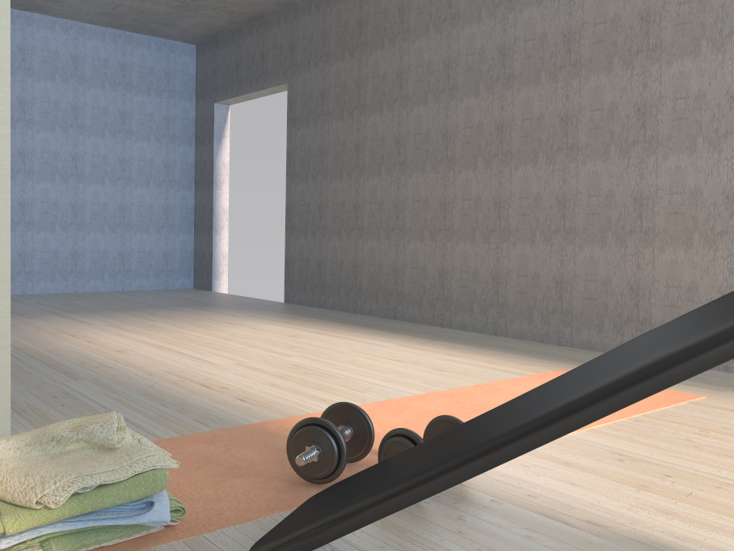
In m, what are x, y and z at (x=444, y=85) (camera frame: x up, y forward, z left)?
(1.36, 5.13, -0.55)

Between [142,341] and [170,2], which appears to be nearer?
[142,341]

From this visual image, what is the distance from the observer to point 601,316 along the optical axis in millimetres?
4211

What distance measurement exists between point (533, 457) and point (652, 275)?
2.15m

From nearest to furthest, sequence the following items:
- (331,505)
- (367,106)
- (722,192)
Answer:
(331,505) < (722,192) < (367,106)

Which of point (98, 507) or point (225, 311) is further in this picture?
point (225, 311)

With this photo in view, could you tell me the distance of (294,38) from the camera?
656 centimetres

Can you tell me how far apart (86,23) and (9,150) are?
233 inches

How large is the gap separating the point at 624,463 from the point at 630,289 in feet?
6.91

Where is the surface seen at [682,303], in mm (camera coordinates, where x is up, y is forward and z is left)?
(-145, 3838, -1677)

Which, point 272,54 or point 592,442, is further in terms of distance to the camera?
point 272,54

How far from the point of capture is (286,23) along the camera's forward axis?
6656mm

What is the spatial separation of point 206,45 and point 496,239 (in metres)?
4.66

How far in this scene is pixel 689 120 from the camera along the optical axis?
3.79m

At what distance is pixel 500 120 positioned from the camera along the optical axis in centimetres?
474

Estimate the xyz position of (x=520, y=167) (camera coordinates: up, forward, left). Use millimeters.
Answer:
(694, 4629, -993)

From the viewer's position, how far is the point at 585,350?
427cm

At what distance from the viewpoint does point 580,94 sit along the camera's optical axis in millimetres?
4279

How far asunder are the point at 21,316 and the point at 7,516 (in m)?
4.36

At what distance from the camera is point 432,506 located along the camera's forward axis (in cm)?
176

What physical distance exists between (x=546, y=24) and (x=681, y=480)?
325 centimetres

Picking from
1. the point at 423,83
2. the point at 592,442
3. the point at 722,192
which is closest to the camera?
the point at 592,442

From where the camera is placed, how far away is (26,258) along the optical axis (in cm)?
705
